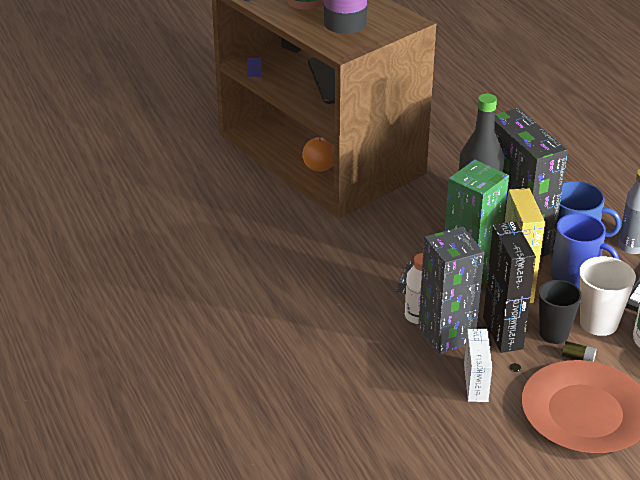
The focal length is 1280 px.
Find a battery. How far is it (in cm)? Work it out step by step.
Position in the image: (578, 352)
Edges: (563, 348), (594, 356)
Size in the image = sqrt((594 - 563)^2 + (356 - 348)^2) = 32 px
Real size ≈ 5.0 cm
Depth = focal length * real size / size in the image = 1280 * 5.0 / 32 = 200.0 cm
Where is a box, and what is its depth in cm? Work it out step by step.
Position in the image: (450, 288)
Edges: (447, 350), (455, 228)
Size in the image = sqrt((455 - 447)^2 + (350 - 228)^2) = 122 px
Real size ≈ 20.5 cm
Depth = focal length * real size / size in the image = 1280 * 20.5 / 122 = 215.1 cm
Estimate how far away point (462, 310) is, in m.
2.043
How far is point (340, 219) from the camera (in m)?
2.364
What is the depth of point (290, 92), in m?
2.389
